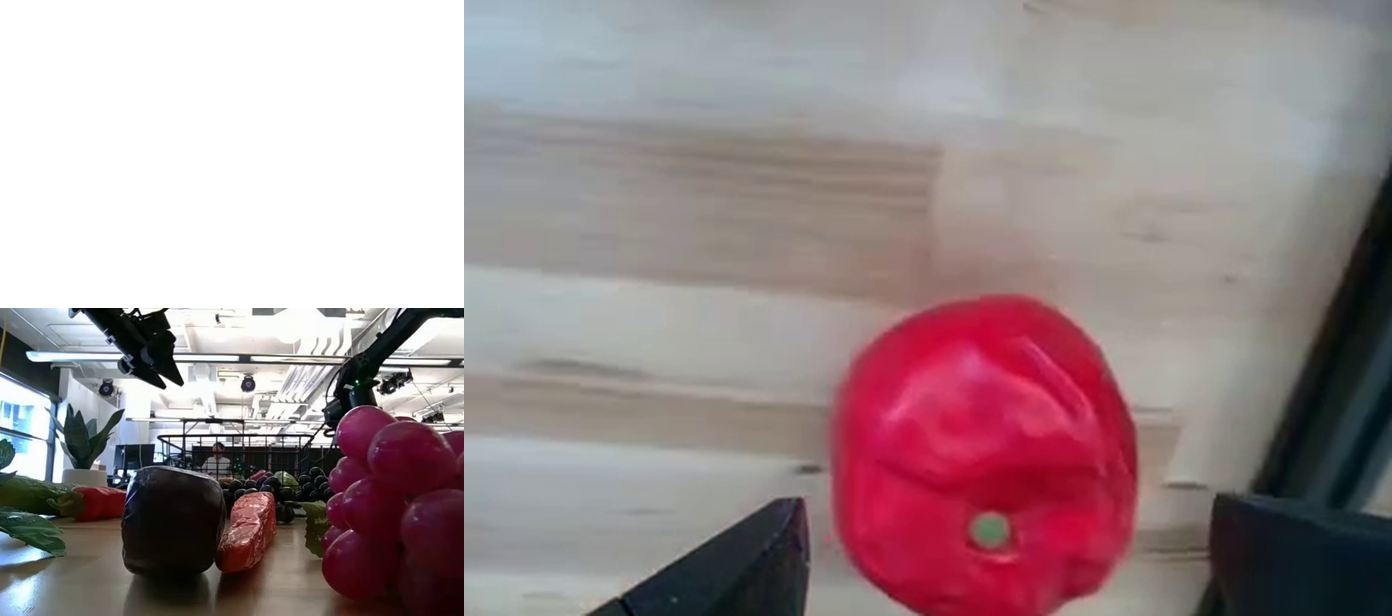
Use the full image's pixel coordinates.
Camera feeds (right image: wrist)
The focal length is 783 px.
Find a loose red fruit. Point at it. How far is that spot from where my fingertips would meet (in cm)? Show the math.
Where the fingertips would meet: at (1018, 527), depth: about 10.9 cm
Loose red fruit: at (985, 460), depth: about 13.6 cm
Forward = object depth - fingertip depth = 13.6 - 10.9 = 2.7 cm
Right of the fingertips: about -0.3 cm
Down from the fingertips: about -0.7 cm
Distance = sqrt(forward^2 + right^2 + down^2) = sqrt(2.7^2 + (-0.3)^2 + (-0.7)^2) = 2.8 cm
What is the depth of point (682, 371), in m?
0.187
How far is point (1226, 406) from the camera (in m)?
0.209
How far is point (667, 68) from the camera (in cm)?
15.3
